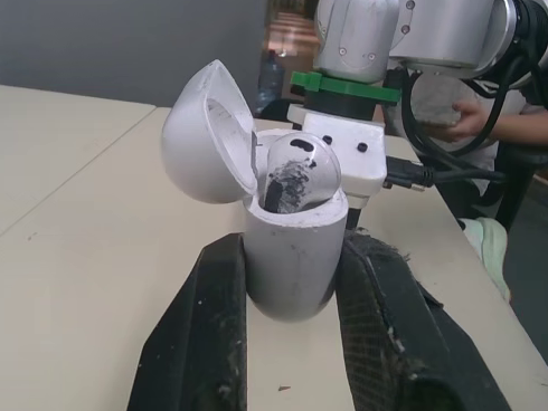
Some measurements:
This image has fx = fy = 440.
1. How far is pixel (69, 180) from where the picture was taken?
Around 39.4 centimeters
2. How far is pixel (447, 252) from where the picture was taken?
Around 35.3 centimeters
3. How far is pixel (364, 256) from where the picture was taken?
Around 7.9 centimeters
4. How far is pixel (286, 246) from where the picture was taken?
Around 7.8 centimeters
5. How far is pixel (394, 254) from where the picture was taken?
Around 8.0 centimeters
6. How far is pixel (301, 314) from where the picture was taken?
Around 8.9 centimeters
